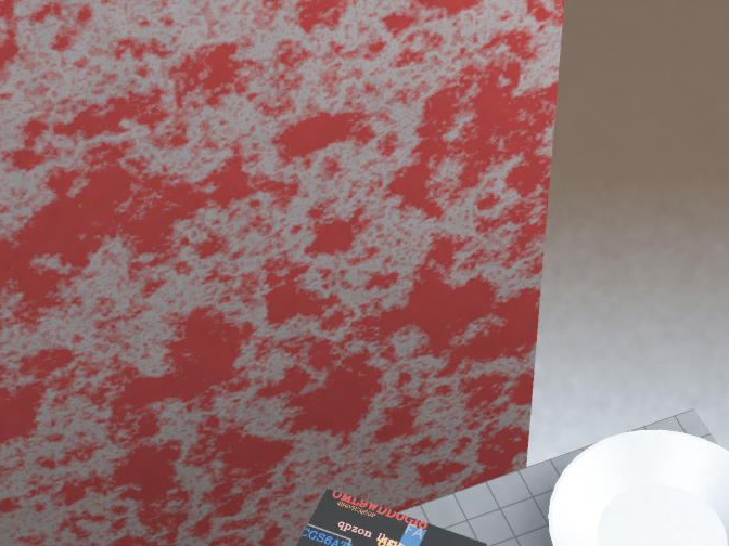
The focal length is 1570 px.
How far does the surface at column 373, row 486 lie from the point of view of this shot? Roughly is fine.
6ft.
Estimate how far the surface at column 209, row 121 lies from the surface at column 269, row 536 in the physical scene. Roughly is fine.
2ft.
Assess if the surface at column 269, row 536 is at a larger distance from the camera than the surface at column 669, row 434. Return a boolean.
True
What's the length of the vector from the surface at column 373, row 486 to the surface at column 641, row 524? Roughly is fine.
2ft.
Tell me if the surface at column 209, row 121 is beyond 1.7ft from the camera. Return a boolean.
True
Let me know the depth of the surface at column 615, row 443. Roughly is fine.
4ft.
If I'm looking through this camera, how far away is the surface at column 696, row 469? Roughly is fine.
4ft.
